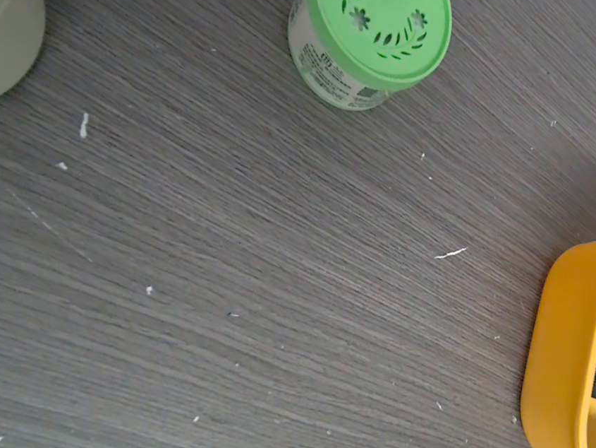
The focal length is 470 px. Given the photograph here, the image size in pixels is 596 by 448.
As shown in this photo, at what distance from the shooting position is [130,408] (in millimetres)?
221

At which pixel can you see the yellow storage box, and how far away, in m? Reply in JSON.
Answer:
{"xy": [554, 346], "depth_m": 0.252}

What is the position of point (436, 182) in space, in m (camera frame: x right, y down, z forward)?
(0.084, -0.023, 0.277)

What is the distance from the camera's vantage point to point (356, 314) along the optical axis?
0.254 meters

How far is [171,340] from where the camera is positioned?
229mm

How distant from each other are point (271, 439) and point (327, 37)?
17.6 centimetres

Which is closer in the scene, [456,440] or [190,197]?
[190,197]

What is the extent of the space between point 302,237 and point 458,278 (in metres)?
0.100

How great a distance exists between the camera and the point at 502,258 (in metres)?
0.286

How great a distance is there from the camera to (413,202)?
272mm

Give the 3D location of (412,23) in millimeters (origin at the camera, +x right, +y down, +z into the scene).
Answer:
(55, -85, 223)

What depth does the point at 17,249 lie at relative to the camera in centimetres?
21.9

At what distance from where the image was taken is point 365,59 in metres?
0.215

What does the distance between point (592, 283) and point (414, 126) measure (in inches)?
5.29

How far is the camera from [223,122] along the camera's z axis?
24.7cm

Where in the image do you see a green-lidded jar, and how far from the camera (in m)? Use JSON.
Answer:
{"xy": [370, 18], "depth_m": 0.217}

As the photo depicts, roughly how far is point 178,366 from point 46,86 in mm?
118

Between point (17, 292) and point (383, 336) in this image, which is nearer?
point (17, 292)
